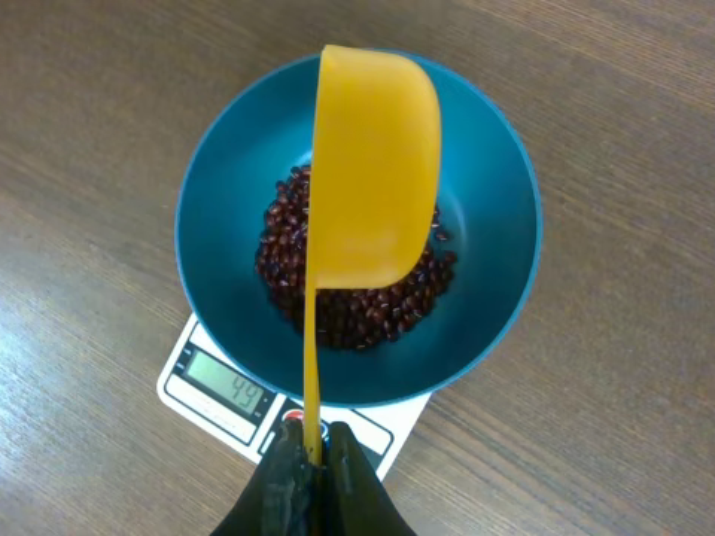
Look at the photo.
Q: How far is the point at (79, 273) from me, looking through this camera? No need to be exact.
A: About 34 cm
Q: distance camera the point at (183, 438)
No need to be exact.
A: About 32 cm
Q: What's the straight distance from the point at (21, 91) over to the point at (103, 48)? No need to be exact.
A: About 7 cm
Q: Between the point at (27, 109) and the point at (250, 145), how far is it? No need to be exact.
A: About 23 cm
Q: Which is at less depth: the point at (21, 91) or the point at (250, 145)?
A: The point at (250, 145)
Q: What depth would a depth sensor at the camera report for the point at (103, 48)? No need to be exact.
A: About 36 cm
